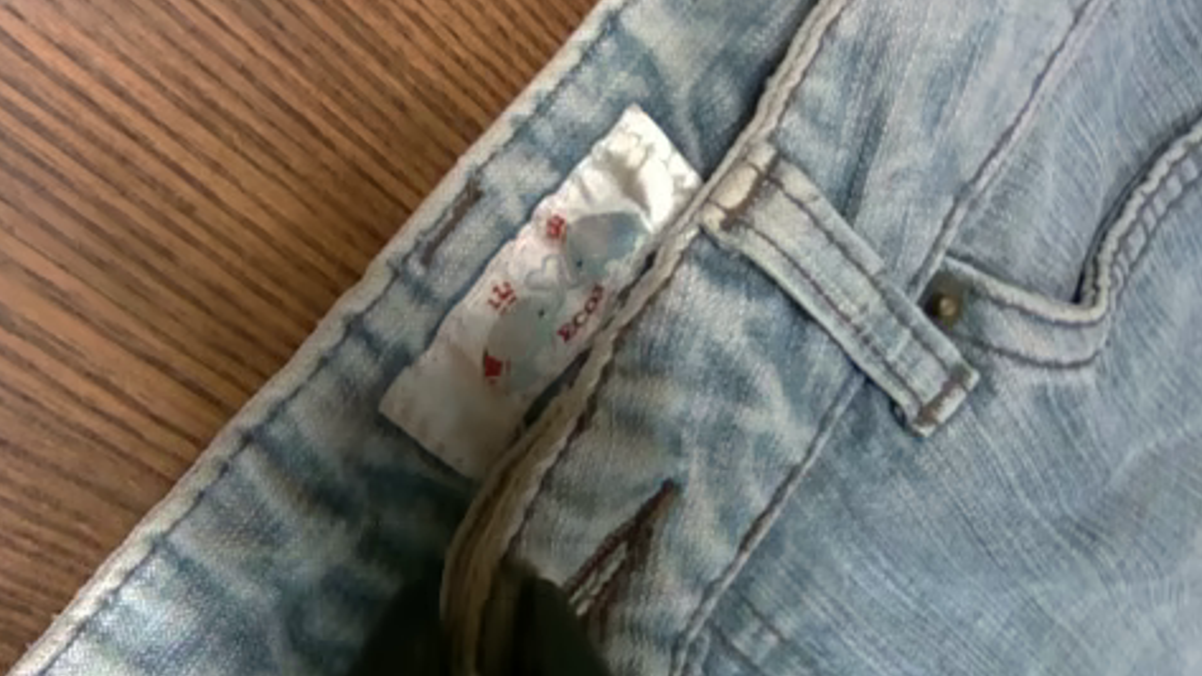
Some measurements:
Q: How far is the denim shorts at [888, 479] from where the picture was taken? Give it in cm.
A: 14.7 cm.
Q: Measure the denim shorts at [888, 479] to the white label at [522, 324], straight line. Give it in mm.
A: 78 mm.
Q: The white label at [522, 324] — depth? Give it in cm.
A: 11.7 cm.
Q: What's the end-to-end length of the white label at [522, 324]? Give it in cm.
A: 5.5 cm.
